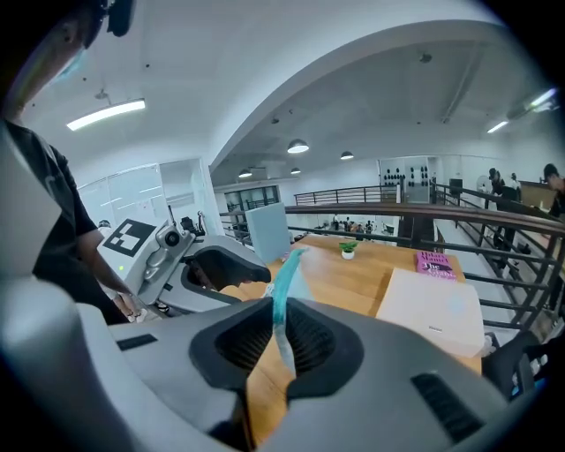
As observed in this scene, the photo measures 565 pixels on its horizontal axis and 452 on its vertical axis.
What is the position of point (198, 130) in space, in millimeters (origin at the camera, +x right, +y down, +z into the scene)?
(-1861, -2243, 2236)

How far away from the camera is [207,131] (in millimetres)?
2370

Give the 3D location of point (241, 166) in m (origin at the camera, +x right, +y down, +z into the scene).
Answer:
(-1.732, -2.755, 5.178)

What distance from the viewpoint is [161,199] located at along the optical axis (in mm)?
2226

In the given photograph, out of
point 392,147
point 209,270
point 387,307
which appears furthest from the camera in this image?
point 392,147

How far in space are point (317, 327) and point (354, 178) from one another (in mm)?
6810

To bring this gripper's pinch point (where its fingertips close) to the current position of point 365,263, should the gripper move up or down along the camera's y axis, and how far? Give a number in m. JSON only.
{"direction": "down", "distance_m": 0.102}

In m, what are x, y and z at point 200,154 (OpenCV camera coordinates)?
(-1.790, -1.683, 2.425)

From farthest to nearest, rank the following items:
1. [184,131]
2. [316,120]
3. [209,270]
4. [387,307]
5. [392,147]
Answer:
[392,147]
[316,120]
[184,131]
[387,307]
[209,270]

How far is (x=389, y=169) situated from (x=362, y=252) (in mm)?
7205

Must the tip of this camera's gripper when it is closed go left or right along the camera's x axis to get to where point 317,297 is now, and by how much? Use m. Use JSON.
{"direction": "right", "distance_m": 0.136}

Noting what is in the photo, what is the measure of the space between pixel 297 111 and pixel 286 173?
11.118 feet

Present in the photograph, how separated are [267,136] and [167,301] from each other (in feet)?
16.829

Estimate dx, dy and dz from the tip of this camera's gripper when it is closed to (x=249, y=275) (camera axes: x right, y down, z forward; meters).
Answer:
(-0.031, -0.002, 0.041)

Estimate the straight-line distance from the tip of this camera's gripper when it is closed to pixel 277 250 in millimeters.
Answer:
693

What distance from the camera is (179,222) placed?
14.466 ft

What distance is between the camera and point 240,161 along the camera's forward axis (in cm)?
509.3

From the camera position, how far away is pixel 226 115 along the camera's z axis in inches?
63.57

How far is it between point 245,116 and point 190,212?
464.6cm

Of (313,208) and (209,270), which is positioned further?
(313,208)

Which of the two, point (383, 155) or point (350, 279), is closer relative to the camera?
point (350, 279)

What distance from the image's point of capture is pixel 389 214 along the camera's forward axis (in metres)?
0.710

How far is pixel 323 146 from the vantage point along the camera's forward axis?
524.7cm

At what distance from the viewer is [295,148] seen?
2.715m

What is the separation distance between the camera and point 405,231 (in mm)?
3157

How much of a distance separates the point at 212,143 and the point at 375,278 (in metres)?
3.250

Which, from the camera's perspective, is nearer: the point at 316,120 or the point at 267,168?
the point at 316,120
